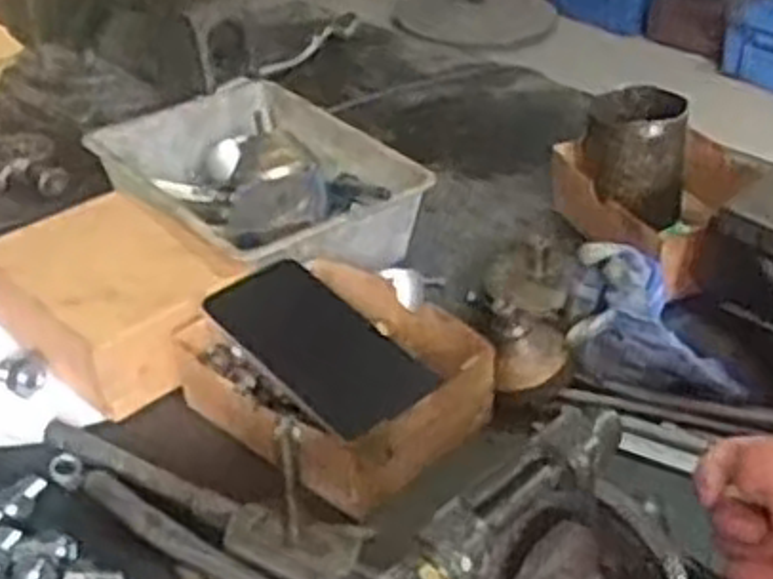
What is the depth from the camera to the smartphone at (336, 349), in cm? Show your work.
Edge pixels: (237, 280), (399, 416)
Real size across the line of sight ~ 13.6 cm
Size in the image = sqrt((399 - 237)**2 + (416 - 280)**2) = 212 px
Focal length ~ 1130 px
Distance = focal length * real size / size in the image = 1130 * 13.6 / 212 = 72.5 cm
